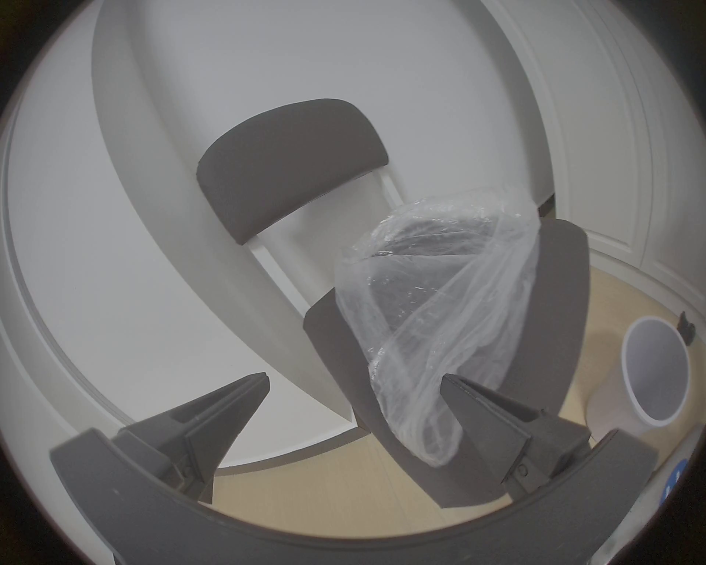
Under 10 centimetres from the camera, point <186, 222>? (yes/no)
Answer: No
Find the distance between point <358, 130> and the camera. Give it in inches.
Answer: 13.6 inches, roughly.
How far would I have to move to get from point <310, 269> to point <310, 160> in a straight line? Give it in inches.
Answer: Close to 12.2 inches.
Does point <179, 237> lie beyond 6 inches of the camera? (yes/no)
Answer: Yes
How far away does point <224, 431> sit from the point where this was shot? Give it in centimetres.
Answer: 5.2 centimetres from the camera.
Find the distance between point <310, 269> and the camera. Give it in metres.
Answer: 0.556 metres or so.
